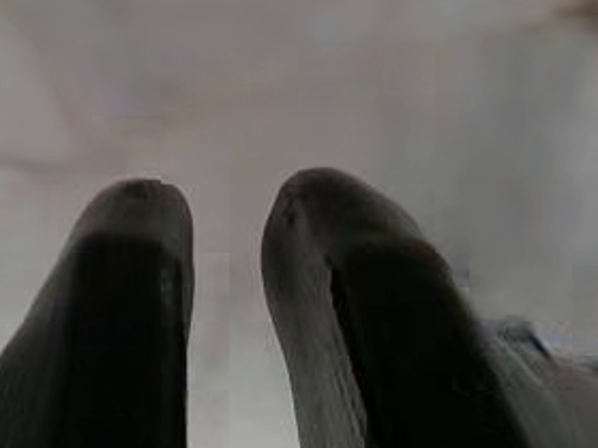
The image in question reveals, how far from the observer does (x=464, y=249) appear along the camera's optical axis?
0.663 metres

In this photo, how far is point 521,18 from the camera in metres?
0.664

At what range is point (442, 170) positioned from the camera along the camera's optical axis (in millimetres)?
663

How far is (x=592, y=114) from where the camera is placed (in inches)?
26.17

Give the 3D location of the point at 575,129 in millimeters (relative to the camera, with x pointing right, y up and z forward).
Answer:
(198, 70, 665)

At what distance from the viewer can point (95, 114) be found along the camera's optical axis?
69.9 centimetres

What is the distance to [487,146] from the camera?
2.177 feet

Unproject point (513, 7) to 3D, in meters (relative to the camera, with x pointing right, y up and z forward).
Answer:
(0.157, 0.161, 0.664)

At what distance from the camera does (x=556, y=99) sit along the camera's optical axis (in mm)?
664

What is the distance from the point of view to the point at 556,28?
0.664 meters

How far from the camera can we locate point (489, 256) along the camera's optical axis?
66.5cm
